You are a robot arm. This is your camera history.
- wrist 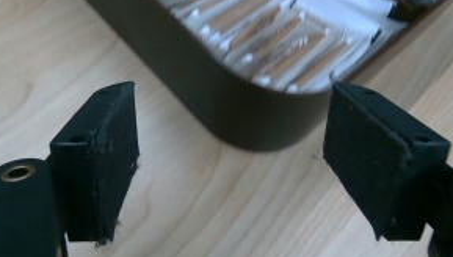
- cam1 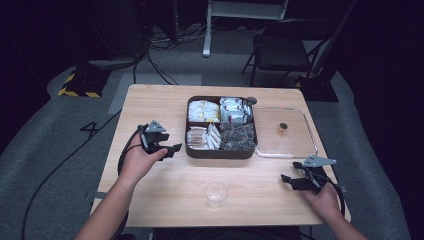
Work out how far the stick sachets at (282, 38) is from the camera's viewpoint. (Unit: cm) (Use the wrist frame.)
approx. 17.5 cm
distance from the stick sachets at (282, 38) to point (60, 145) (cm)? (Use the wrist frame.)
approx. 13.2 cm
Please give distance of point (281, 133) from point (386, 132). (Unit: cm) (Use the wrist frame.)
approx. 10.1 cm
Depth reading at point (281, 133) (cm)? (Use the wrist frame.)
approx. 18.1 cm
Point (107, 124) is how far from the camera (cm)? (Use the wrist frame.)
approx. 8.2 cm
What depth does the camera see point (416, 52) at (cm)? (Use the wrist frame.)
approx. 26.1 cm
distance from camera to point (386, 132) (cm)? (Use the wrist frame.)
approx. 8.1 cm
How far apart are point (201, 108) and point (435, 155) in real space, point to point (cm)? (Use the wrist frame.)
approx. 13.3 cm
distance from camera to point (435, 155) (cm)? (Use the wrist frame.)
approx. 7.4 cm
